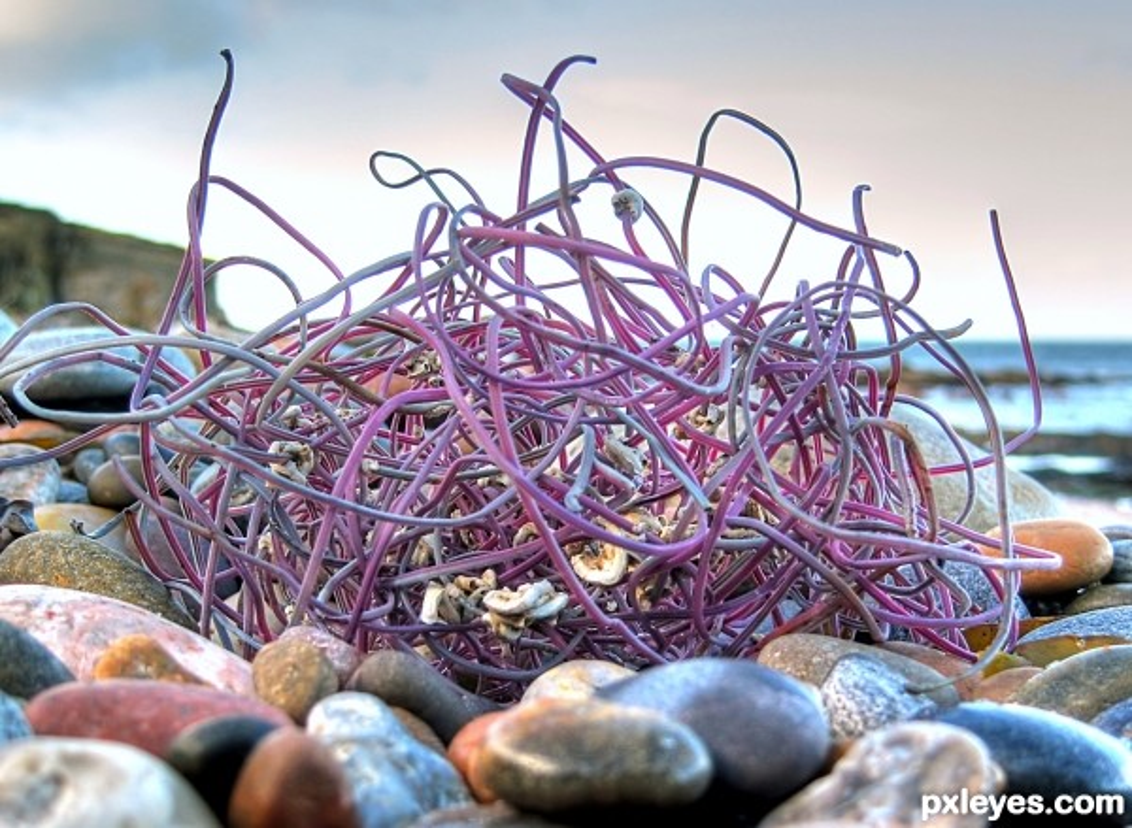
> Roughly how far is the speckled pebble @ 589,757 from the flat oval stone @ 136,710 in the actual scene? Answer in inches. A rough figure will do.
roughly 6 inches
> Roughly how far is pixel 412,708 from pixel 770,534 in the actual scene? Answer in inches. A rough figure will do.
roughly 8 inches
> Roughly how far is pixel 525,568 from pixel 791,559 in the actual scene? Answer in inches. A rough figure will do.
roughly 5 inches
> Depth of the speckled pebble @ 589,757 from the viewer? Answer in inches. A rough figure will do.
roughly 23 inches
